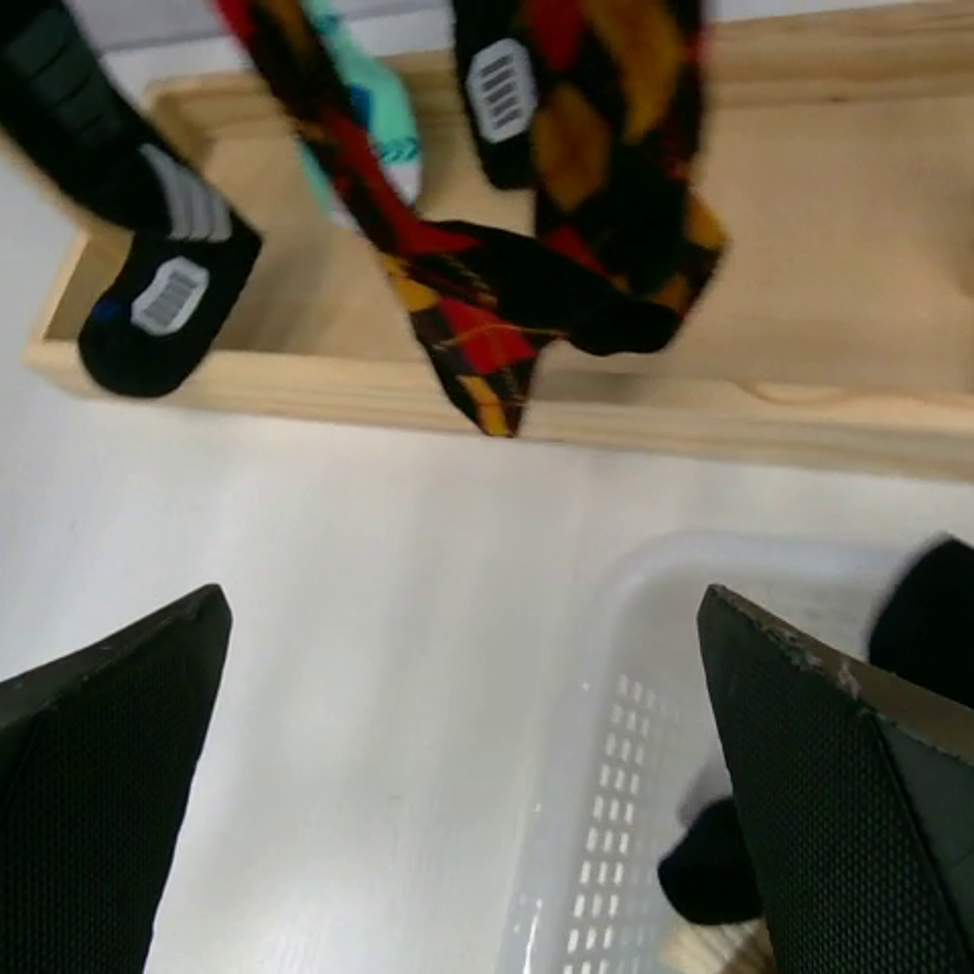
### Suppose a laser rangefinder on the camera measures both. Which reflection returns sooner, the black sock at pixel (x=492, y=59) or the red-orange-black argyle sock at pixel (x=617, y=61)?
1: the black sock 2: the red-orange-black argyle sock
2

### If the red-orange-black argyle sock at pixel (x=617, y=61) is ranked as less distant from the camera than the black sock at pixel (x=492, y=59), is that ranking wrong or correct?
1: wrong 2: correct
2

